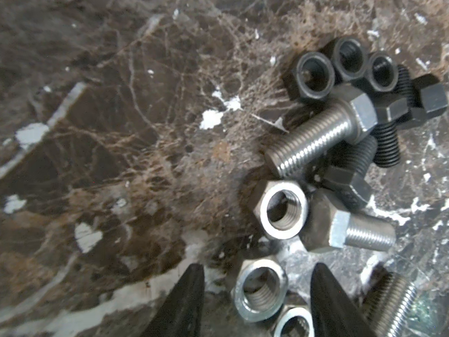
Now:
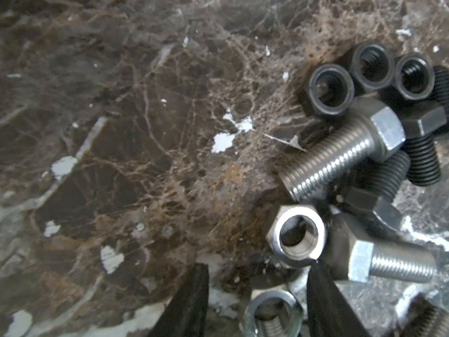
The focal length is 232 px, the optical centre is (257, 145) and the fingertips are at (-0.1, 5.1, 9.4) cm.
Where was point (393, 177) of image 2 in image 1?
[364, 158]
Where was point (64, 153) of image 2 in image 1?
[33, 119]
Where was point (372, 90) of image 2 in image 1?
[349, 80]
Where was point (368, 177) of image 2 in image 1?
[342, 158]
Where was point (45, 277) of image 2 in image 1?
[5, 259]
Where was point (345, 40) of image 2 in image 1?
[325, 34]
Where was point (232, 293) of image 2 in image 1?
[217, 268]
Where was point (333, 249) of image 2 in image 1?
[313, 222]
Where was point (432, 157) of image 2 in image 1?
[394, 142]
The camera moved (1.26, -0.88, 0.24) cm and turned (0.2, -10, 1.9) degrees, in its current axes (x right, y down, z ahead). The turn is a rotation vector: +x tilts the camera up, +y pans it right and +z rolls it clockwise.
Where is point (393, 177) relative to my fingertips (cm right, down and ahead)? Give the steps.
Same point in image 1: (364, 158)
Lens distortion: small
Without the rotation = (364, 158) rotated by (-0.2, 10, -1.9) degrees = (418, 156)
Disparity in x = 418 - 393 = 25 px
Pixels from centre = 418 - 257 = 161 px
Depth = (focal length · move right - pixels from centre · move ahead) / disparity = (232 · 1.26 - 161 · 0.24) / 25 = (292.32 - 38.64) / 25 = 253.68 / 25 = 10.1 cm
Right of the camera = (x - centre x) · depth / focal length = (393 - 257) · 10.1 / 232 = 5.9 cm
Down from the camera = (y - centre y) · depth / focal length = (177 - 145) · 10.1 / 232 = 1.4 cm
From the fingertips = (right, down, depth) - fingertips = (5.9, 1.4, 10.1) - (-0.1, 5.1, 9.4) = (6.0, -3.7, 0.7) cm
Between the fingers? no
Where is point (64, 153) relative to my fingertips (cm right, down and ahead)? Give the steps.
Same point in image 1: (33, 119)
Lens distortion: small
Without the rotation = (33, 119) rotated by (-0.2, 10, -1.9) degrees = (100, 129)
Disparity in x = 100 - 64 = 36 px
Pixels from centre = 100 - 257 = -157 px
Depth = (focal length · move right - pixels from centre · move ahead) / disparity = (232 · 1.26 - (-157) · 0.24) / 36 = (292.32 - (-37.68)) / 36 = 330 / 36 = 9.2 cm
Right of the camera = (x - centre x) · depth / focal length = (64 - 257) · 9.2 / 232 = -7.7 cm
Down from the camera = (y - centre y) · depth / focal length = (153 - 145) · 9.2 / 232 = 0.3 cm
From the fingertips = (right, down, depth) - fingertips = (-7.7, 0.3, 9.2) - (-0.1, 5.1, 9.4) = (-7.6, -4.8, -0.2) cm
Between the fingers? no
